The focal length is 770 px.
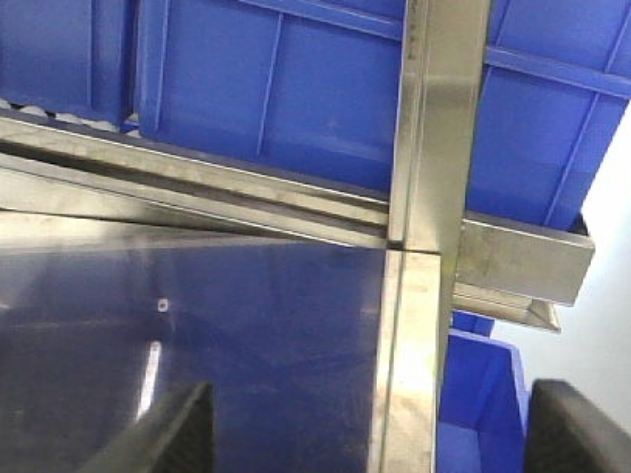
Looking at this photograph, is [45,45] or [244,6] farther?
[45,45]

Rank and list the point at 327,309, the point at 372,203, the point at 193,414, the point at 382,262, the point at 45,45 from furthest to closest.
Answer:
the point at 45,45
the point at 372,203
the point at 382,262
the point at 327,309
the point at 193,414

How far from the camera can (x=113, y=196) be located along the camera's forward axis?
0.69m

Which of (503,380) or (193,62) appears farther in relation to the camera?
(503,380)

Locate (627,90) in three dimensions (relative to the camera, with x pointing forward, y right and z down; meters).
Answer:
(0.662, 0.274, -0.129)

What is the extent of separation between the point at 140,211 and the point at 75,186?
59 mm

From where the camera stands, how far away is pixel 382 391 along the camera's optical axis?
49.9cm

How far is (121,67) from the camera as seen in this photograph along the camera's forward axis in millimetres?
777

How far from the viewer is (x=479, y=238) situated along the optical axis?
713 millimetres

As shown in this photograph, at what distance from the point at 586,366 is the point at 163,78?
1.23 meters

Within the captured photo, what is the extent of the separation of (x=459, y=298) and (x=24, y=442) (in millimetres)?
444

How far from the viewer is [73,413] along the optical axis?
18.61 inches

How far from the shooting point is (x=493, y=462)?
1.26 meters

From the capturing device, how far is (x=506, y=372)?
1.26 meters

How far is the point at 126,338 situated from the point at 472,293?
36.5 centimetres

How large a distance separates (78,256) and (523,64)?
1.346ft

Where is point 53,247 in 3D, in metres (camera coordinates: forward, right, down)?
(0.650, -0.215, 0.009)

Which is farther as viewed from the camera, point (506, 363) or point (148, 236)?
point (506, 363)

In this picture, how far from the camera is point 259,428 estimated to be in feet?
1.52

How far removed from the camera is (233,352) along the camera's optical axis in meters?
0.53

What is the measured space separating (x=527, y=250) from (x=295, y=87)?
0.27m

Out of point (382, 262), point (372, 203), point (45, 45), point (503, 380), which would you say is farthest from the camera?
point (503, 380)

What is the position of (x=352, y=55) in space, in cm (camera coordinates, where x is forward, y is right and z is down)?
(69.0, 3.4, -16.3)
